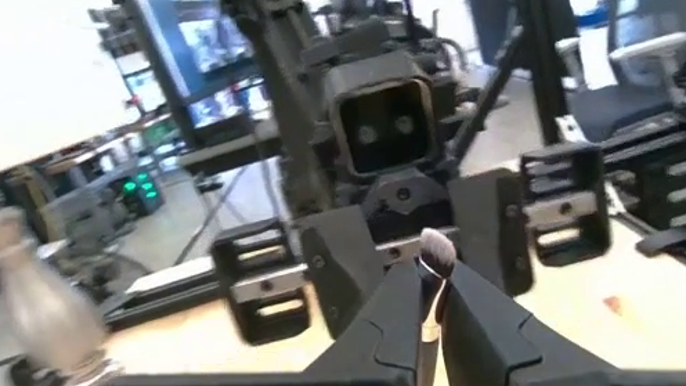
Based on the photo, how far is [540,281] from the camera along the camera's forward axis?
1.508 feet

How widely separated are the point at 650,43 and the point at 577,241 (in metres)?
1.731

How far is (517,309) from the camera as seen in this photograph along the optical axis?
2.92 inches

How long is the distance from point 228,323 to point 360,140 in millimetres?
466

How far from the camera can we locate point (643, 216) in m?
0.636

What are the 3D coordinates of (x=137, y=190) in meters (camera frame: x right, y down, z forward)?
(-2.138, -0.027, 4.893)

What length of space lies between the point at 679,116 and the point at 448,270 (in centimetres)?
78.4

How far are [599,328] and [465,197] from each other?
284mm

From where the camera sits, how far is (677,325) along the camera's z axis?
344 mm

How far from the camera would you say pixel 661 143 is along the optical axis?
24.16 inches

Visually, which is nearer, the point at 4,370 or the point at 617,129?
the point at 617,129

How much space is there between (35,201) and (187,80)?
12.859 ft

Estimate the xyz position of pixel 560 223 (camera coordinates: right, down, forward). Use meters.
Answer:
(0.106, 0.015, 0.210)

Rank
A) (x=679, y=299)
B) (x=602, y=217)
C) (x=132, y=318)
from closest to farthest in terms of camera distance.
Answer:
(x=602, y=217)
(x=679, y=299)
(x=132, y=318)

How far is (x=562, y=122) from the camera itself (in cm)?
59.7

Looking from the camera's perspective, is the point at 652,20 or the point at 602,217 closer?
the point at 602,217

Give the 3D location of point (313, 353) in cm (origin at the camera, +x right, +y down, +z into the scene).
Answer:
(-3.1, 17.2, 48.3)

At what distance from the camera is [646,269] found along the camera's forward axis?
41.7 centimetres

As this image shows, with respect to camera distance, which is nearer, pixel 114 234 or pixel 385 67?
pixel 385 67

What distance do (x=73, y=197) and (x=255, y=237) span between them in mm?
4812

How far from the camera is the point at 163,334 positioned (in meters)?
0.639

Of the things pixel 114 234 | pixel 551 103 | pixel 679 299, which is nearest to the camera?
pixel 679 299

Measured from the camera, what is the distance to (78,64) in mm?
354
